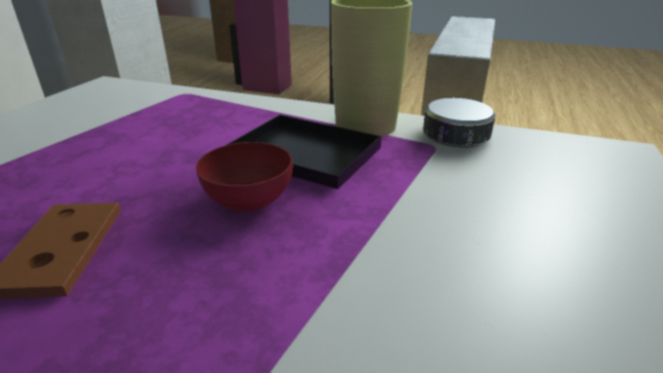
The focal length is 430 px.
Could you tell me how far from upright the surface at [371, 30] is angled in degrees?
About 1°
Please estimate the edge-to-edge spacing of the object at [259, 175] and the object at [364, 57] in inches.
About 5.3 in
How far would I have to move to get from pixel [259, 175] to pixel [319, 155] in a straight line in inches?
About 3.3 in
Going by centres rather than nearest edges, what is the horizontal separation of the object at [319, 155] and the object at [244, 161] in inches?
About 4.4 in
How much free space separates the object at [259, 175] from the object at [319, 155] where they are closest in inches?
About 0.7 in
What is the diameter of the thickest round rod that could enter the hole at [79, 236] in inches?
About 0.6 in
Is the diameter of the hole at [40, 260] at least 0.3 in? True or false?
True
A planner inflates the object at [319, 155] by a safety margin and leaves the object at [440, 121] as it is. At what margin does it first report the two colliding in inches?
About 2.6 in
